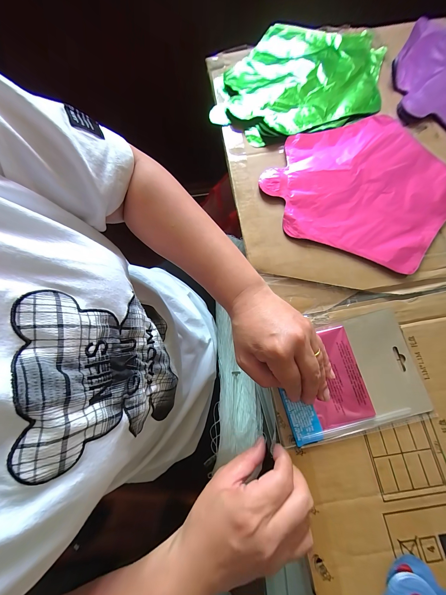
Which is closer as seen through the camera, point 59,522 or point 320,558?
point 59,522

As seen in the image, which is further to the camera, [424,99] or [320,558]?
[424,99]

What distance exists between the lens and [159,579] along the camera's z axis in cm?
18.4

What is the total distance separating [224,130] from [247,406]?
19.55 inches

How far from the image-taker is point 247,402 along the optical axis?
18.22 inches

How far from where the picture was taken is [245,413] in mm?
453

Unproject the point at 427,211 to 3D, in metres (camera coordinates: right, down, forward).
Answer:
(0.272, -0.114, 0.305)

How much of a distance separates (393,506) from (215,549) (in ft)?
0.594

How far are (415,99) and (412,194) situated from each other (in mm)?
191

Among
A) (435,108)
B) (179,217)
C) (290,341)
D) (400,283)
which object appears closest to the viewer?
(290,341)

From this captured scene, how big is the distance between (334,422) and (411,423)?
0.268ft

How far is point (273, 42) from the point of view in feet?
1.405

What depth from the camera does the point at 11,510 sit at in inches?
4.82

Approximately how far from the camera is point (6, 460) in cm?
12.3

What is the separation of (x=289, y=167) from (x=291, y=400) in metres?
0.309

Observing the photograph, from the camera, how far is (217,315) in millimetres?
504

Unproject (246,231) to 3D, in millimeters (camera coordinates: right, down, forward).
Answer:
(31, -88, 307)

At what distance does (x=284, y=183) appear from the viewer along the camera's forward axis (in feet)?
1.052

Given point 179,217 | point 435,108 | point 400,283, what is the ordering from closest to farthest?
point 179,217, point 400,283, point 435,108

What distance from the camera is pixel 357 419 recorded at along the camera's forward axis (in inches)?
9.52

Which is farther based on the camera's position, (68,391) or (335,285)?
(335,285)

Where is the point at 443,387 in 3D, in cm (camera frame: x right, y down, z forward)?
(24.1, 9.9, 25.1)

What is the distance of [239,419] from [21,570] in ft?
1.189
